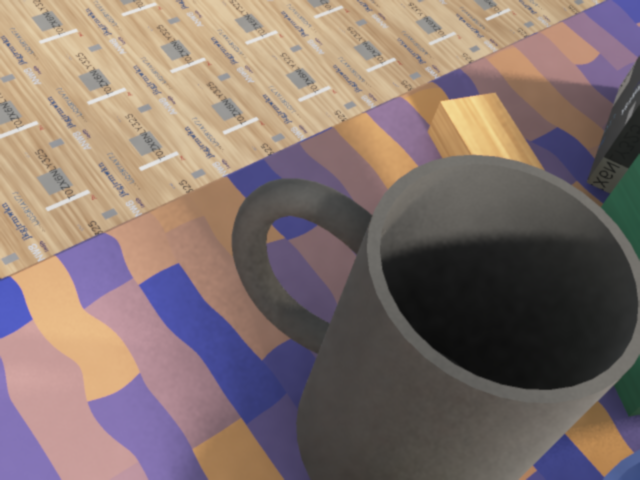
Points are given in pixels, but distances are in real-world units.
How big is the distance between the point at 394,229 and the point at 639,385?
11.5 cm

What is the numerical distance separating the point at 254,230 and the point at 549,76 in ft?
0.671

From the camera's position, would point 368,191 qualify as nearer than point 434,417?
No

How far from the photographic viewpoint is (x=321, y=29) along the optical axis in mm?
1734

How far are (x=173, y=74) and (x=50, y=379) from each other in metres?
1.374

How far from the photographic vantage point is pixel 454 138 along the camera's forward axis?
1.120 ft

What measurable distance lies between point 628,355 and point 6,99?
1.437 meters

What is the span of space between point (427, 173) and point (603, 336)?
0.196 ft

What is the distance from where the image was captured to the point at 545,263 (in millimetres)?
242

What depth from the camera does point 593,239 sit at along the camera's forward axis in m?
0.224

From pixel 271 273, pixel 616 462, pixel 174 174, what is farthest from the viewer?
pixel 174 174

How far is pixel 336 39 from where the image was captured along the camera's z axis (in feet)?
5.661

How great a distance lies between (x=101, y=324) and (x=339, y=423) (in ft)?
0.299

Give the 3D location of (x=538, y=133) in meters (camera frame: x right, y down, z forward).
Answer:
(0.090, -0.044, 0.371)

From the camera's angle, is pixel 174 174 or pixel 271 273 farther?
pixel 174 174

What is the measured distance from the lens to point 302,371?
0.939 feet

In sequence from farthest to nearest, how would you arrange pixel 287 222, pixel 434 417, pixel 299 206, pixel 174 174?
pixel 174 174, pixel 287 222, pixel 299 206, pixel 434 417

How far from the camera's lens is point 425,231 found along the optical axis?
0.243 meters

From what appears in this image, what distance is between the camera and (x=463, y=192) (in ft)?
0.761

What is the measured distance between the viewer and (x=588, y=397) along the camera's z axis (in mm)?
191

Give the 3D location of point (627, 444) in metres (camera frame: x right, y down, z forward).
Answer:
(0.101, 0.067, 0.294)

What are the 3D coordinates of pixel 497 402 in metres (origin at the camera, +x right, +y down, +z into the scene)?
(0.037, 0.034, 0.187)

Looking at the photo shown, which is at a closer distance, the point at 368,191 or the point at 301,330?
the point at 301,330
